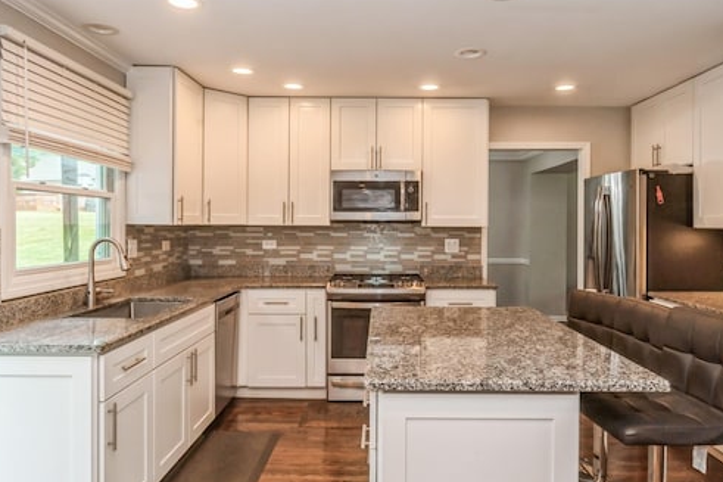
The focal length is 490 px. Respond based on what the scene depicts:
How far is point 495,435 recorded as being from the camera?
1.45 m

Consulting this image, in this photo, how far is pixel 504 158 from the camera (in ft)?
21.3

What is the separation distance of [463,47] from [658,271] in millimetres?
1934

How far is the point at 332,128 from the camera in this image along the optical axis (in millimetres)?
3964

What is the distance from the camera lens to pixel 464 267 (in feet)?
13.9

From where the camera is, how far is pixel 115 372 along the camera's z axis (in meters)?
1.96

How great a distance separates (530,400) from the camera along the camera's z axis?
145 centimetres

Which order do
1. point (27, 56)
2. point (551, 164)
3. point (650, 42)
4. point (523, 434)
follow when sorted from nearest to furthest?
point (523, 434) → point (27, 56) → point (650, 42) → point (551, 164)

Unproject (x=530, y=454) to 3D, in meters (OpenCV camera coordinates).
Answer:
(0.50, 0.62, 1.46)

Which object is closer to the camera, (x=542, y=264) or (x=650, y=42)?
(x=650, y=42)

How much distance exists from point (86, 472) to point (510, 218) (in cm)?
575

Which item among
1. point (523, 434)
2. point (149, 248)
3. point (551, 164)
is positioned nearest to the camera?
point (523, 434)

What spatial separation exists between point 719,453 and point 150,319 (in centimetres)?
326

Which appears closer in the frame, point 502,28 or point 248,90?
point 502,28

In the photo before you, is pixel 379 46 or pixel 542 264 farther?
pixel 542 264

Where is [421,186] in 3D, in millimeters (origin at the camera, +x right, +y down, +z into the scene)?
(487, -442, 3927)

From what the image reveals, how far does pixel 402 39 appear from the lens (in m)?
2.65

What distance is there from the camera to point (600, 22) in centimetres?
240

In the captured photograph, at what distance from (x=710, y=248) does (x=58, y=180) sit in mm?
4066

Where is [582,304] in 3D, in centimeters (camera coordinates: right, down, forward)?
(106, 30, 234)

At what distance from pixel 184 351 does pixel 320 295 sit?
4.01 ft

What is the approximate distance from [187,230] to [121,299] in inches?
56.3

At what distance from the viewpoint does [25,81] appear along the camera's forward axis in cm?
223
